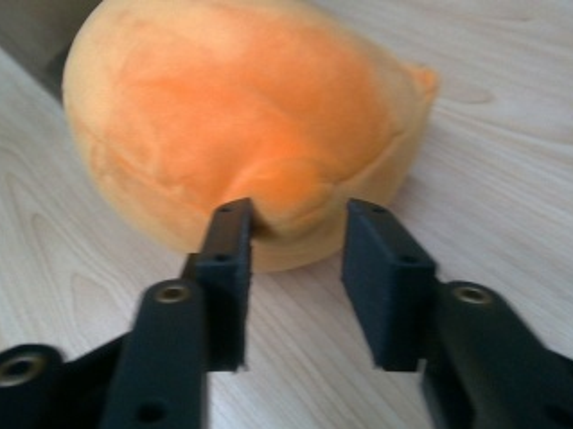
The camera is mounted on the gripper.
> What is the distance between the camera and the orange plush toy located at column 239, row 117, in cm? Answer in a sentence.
Looking through the camera, the orange plush toy located at column 239, row 117 is about 12.9 centimetres away.
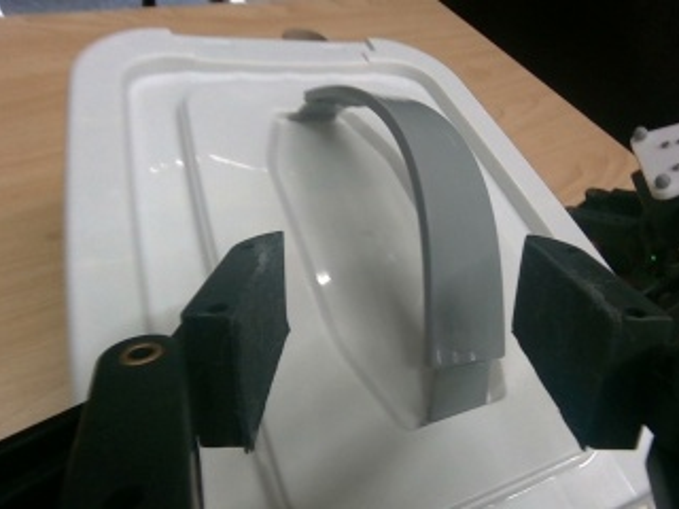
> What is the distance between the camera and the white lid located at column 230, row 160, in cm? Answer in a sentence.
Looking through the camera, the white lid located at column 230, row 160 is about 16.2 centimetres away.
